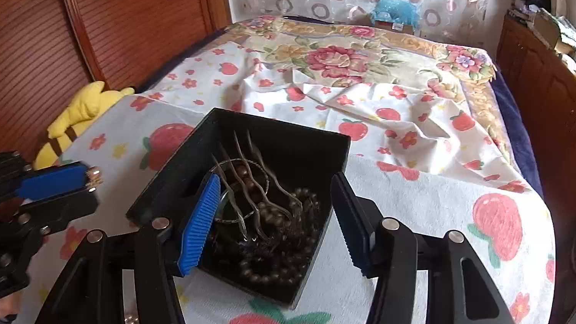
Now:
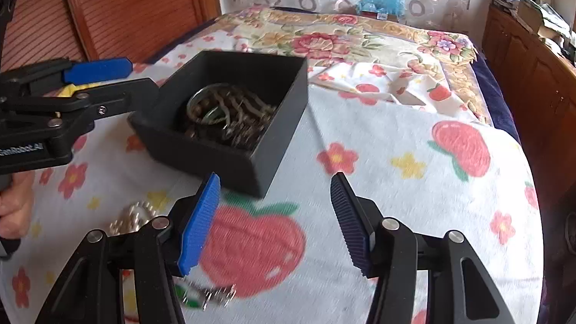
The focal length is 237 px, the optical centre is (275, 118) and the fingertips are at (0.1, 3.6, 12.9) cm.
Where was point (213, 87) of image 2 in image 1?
[229, 162]
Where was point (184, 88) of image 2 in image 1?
[194, 157]
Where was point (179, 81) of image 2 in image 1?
[187, 152]
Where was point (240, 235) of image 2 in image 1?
out of view
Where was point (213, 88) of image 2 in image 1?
[229, 163]
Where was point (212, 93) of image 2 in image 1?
[229, 168]
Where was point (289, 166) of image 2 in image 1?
[322, 269]
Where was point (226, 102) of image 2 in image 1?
[246, 183]
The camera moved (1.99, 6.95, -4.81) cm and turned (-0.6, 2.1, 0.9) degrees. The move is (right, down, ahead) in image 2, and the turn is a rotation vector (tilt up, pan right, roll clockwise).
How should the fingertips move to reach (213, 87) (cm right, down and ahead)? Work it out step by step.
Same point in image 1: (229, 162)
Lens distortion: small
With the camera's turn undone = (229, 162) rotated by (0.6, -2.1, -0.9) degrees = (221, 161)
Shift in y = 161 - 87 = 74 px
Pixels from centre = 161 - 118 = 43 px
Depth = (focal length · move down - pixels from centre · move ahead) / shift = (237 · 6.95 - 43 · (-4.81)) / 74 = (1647.15 - (-206.83)) / 74 = 1853.98 / 74 = 25.1 cm
Right of the camera ≈ -6.8 cm
Down from the camera ≈ -3.4 cm
Offset = (right, down, depth) - fingertips = (-6.8, -3.4, 25.1) - (0.1, 3.6, 12.9) = (-6.9, -7.0, 12.2) cm
Would closing now pinch that exact spot? no
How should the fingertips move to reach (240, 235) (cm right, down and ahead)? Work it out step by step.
Same point in image 1: out of view, so can't triangulate
Estimated depth ≈ 15.5 cm
Right of the camera ≈ -2.5 cm
Down from the camera ≈ 8.5 cm
Offset = (right, down, depth) - fingertips = (-2.5, 8.5, 15.5) - (0.1, 3.6, 12.9) = (-2.6, 4.9, 2.6) cm
Would closing now pinch that exact spot? no
